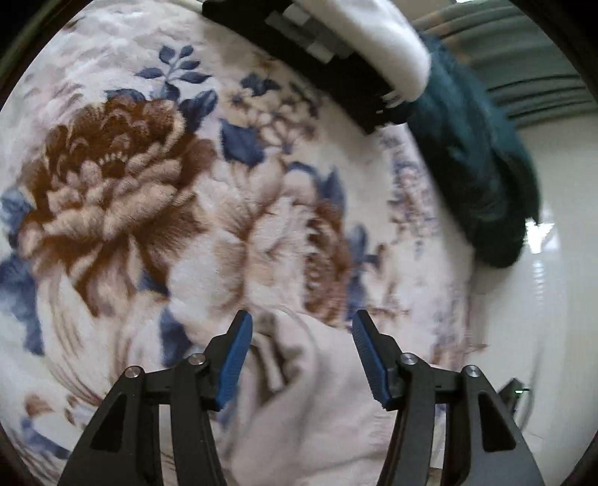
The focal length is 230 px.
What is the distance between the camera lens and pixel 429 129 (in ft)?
1.359

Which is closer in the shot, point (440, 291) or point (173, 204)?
point (173, 204)

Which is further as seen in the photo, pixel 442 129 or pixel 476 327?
pixel 476 327

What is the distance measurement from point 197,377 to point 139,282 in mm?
83

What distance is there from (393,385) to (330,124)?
292 millimetres

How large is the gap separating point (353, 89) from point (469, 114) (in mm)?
399

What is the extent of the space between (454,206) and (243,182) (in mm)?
597

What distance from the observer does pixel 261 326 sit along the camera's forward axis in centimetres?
16.5

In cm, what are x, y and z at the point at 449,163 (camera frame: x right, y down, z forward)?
(34.3, -20.8, 42.0)

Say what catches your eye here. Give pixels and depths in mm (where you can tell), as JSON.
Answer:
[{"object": "white floor", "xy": [553, 299]}, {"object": "floral blanket", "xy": [123, 187], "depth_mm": 110}, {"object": "small pale beige garment", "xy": [317, 396]}, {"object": "dark teal fuzzy sleeve", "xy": [474, 164], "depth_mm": 379}]

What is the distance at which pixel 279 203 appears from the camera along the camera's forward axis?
0.646ft

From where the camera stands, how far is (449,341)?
1.610 feet

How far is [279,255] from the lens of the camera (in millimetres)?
191

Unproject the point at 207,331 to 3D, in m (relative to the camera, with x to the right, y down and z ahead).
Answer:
(-0.062, 0.051, 0.137)

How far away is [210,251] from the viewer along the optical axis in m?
0.148

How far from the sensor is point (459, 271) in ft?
1.848

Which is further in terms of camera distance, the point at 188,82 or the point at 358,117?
the point at 358,117

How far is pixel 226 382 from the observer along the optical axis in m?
0.074
